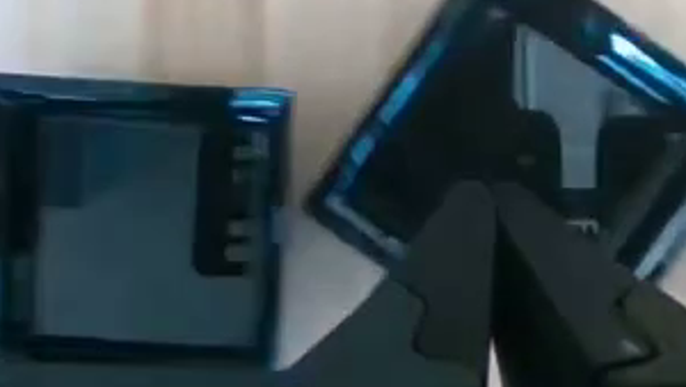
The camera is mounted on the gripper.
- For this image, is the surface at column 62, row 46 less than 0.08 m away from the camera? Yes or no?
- No
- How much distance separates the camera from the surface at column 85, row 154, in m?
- 0.155 m or so.
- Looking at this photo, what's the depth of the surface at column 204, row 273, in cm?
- Roughly 15.8 cm.
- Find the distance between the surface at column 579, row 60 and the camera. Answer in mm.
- The camera is 139 mm from the surface at column 579, row 60.
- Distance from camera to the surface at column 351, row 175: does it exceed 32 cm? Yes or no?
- No
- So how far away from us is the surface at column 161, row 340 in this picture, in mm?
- Maybe 160 mm.
